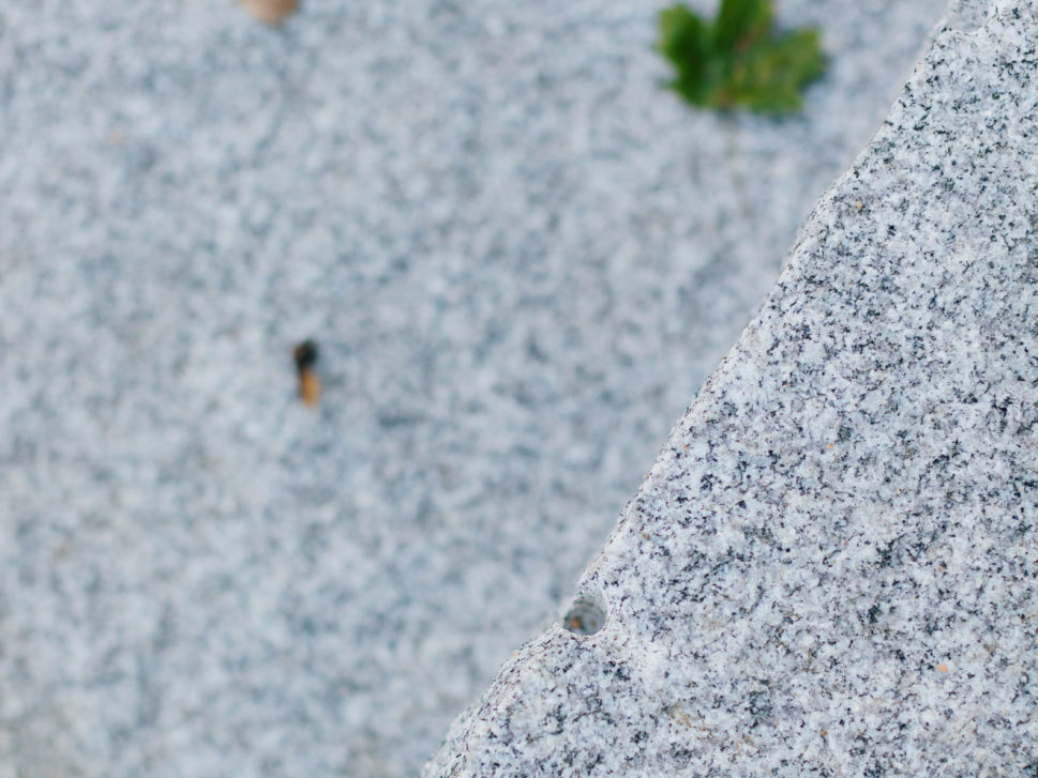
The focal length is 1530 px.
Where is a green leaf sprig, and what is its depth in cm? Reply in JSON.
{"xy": [739, 54], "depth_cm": 36.8}
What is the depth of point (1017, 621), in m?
0.242
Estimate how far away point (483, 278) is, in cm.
36.4
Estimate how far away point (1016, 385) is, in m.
0.245
